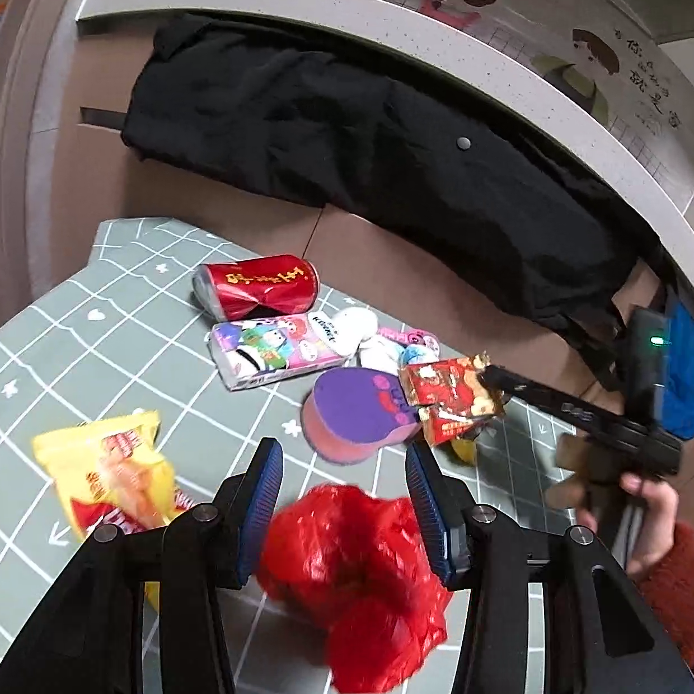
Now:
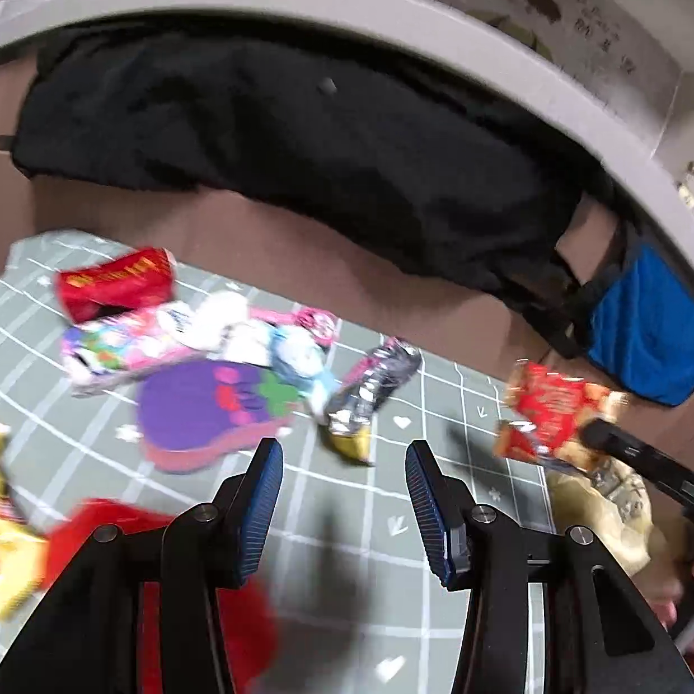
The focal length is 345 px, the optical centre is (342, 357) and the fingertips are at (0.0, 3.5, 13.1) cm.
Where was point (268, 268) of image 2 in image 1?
[377, 288]
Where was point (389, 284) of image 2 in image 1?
[478, 315]
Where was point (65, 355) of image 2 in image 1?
[225, 349]
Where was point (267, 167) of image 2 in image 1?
[399, 201]
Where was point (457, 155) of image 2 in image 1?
[556, 220]
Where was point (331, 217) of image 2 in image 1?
[444, 253]
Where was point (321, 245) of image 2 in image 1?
[428, 275]
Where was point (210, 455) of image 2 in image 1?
[375, 448]
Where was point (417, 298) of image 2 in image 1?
[499, 329]
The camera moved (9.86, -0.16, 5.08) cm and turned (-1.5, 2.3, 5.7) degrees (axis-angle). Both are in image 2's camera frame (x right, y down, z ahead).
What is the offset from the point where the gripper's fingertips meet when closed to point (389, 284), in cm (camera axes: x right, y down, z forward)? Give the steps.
Match in image 1: (478, 315)
Lens distortion: too large to triangulate
Depth ≈ 35.0 cm
Right of the camera ≈ 4.9 cm
Down from the camera ≈ -7.6 cm
From the fingertips = (right, down, depth) - fingertips = (4.9, -7.6, 35.0) - (0.0, 3.5, 13.1) = (4.9, -11.1, 21.9) cm
If I closed now, would that point be between the fingertips? no
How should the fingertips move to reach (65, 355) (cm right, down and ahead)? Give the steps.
Match in image 1: (225, 349)
Lens distortion: too large to triangulate
Depth ≈ 18.4 cm
Right of the camera ≈ -19.4 cm
Down from the camera ≈ -0.1 cm
From the fingertips = (right, down, depth) - fingertips = (-19.4, -0.1, 18.4) - (0.0, 3.5, 13.1) = (-19.4, -3.6, 5.3) cm
If I closed now, would that point be between the fingertips? no
